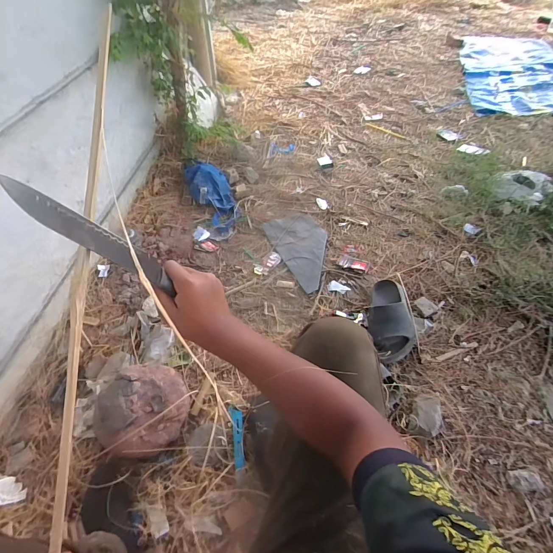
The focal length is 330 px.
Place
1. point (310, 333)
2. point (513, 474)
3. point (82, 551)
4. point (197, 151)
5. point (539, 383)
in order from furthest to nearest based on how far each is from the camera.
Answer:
point (197, 151) → point (539, 383) → point (513, 474) → point (82, 551) → point (310, 333)

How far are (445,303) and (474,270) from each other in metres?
0.159

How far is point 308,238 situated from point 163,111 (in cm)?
93.8

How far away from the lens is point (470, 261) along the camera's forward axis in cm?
105.3

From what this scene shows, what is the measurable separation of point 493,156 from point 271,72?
154.7 cm

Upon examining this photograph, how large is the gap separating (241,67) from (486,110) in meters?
1.537

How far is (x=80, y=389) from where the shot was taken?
91.5 cm

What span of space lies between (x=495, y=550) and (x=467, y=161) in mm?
1484

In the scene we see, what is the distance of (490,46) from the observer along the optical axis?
2.015 m

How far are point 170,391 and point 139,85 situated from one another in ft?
4.156

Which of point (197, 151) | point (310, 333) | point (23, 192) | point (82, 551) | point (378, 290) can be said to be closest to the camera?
point (23, 192)

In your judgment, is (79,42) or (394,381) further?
(79,42)

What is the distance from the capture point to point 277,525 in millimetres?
416

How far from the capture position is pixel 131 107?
1358 millimetres

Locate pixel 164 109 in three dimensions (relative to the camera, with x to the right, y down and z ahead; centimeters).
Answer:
(-51.3, -76.6, 151.8)

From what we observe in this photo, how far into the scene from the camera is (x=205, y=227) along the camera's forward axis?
135.7 centimetres

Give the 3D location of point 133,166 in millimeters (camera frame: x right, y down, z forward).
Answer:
(-606, -469, 1405)

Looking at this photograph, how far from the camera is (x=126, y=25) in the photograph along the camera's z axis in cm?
123.7

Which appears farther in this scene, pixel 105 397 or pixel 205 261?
pixel 205 261

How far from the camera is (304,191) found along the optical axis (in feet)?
4.723

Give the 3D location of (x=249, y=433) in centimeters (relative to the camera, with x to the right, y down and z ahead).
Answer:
(-6.6, 38.6, 81.5)

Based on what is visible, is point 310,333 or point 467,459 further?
point 467,459

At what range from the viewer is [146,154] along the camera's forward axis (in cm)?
150.9
